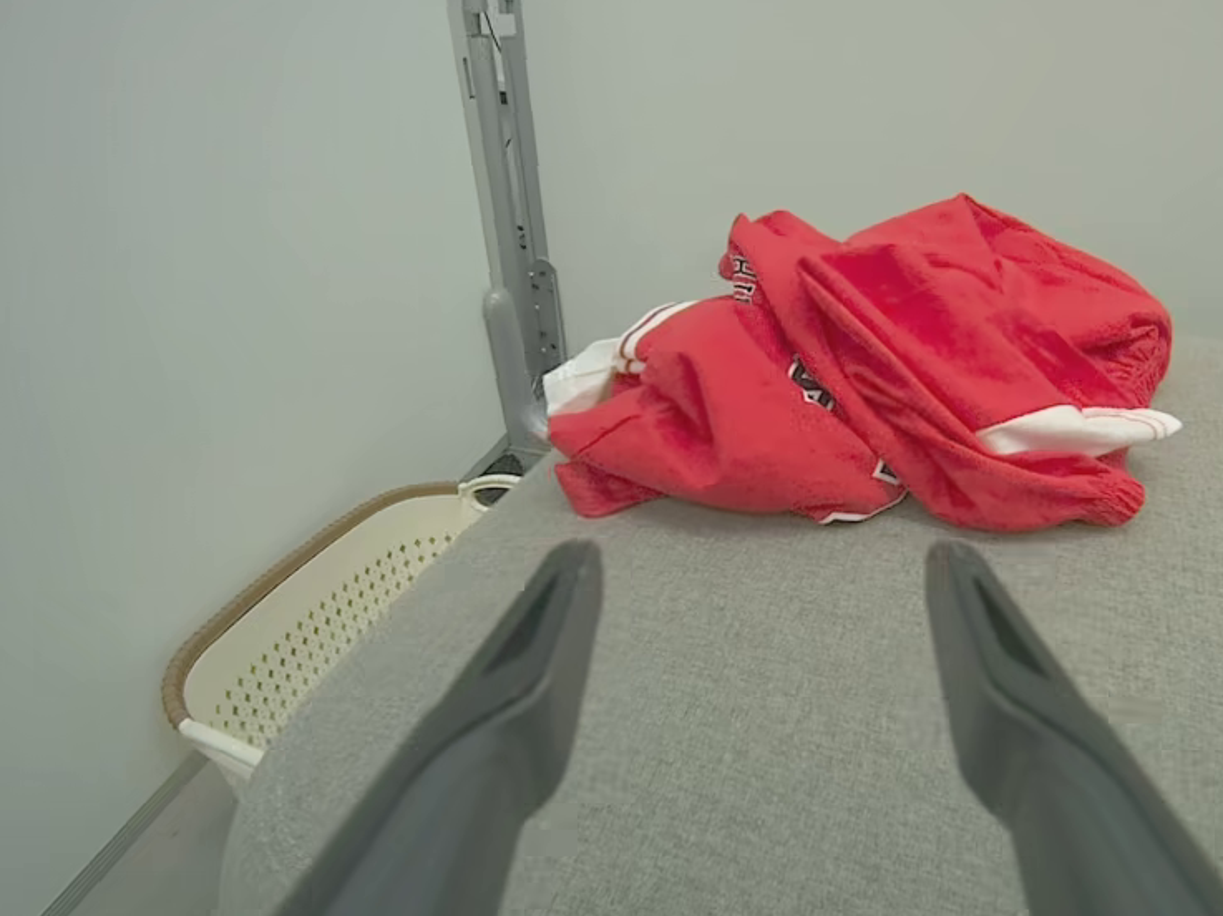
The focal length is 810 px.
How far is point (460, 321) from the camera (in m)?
0.821
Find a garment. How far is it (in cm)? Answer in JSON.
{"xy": [925, 357], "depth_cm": 31.6}
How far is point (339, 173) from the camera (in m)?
0.623
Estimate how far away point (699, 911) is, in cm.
21.7
